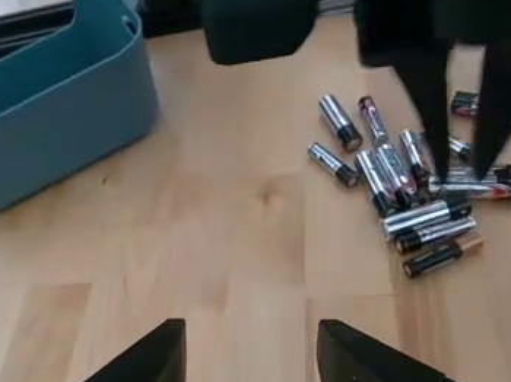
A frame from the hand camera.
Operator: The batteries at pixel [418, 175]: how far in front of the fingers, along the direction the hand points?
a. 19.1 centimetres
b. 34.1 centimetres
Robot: a. 19.1 centimetres
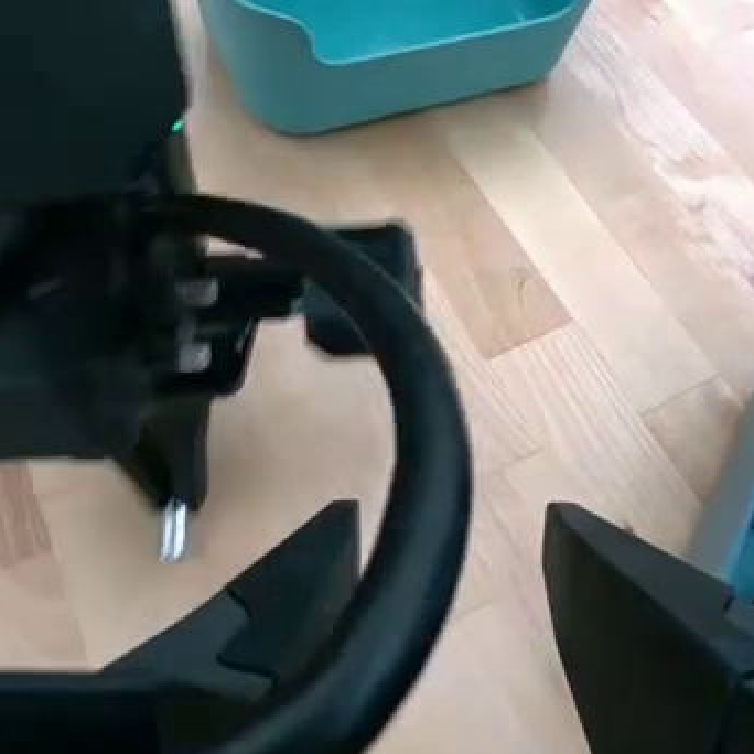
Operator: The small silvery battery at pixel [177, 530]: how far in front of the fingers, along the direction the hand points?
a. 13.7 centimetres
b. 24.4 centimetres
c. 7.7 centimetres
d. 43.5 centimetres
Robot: a. 13.7 centimetres
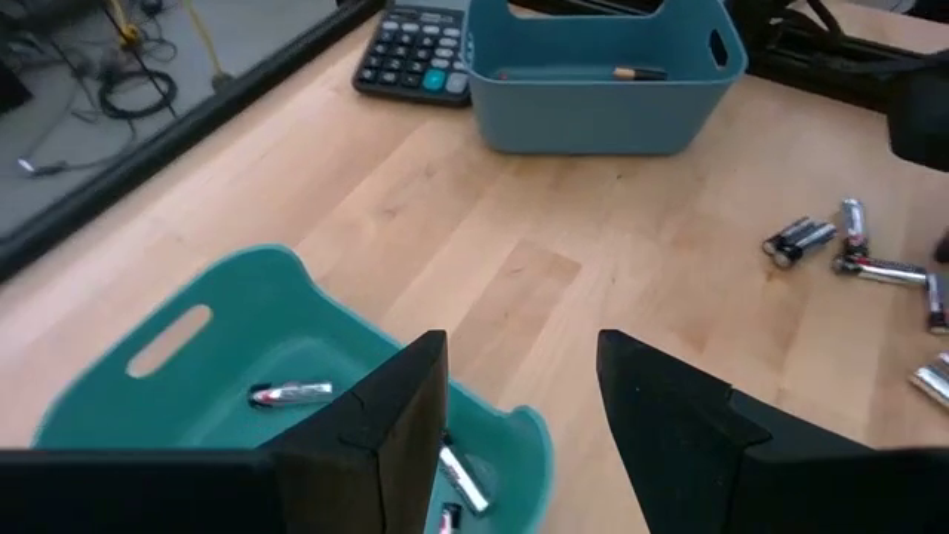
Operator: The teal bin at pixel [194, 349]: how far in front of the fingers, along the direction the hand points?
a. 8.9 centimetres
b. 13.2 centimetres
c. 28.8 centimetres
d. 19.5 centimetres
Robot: b. 13.2 centimetres
